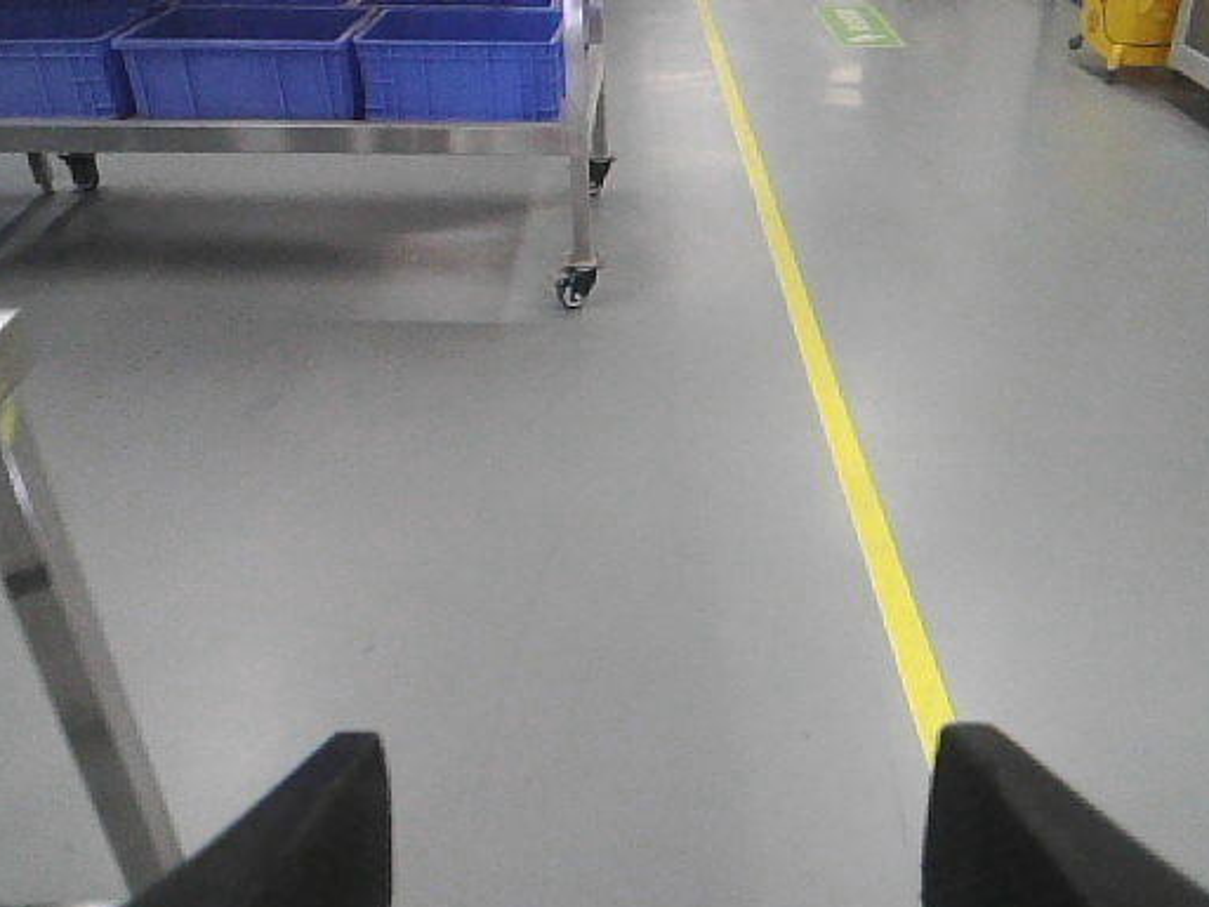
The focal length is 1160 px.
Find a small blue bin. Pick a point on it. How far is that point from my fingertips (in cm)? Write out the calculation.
Where the fingertips would meet: pixel (667, 805), depth ≈ 12.0 cm
Small blue bin: pixel (439, 64), depth ≈ 235.5 cm
Ahead = object depth − fingertip depth = 235.5 − 12.0 = 223.5 cm
Right of the fingertips ≈ -45.5 cm
Down from the fingertips ≈ -94.0 cm
Distance = √(ahead² + right² + down²) = √(223.5² + (-45.5)² + (-94.0)²) = 246.7 cm
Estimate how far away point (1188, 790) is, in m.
1.433
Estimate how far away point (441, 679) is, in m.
1.587
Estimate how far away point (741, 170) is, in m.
3.351
